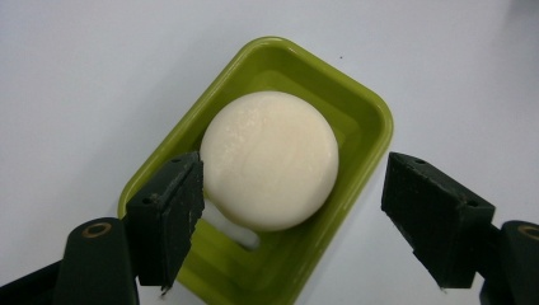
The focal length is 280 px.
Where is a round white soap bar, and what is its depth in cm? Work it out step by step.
Location: (270, 150)
Edges: (269, 92), (269, 230)
Apparent size = 230 - 92 = 138 px
Real size ≈ 6.4 cm
Distance = focal length · real size / apparent size = 280 · 6.4 / 138 = 13.0 cm
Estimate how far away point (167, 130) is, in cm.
17.4
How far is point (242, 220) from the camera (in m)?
0.124
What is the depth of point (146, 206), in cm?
6.5
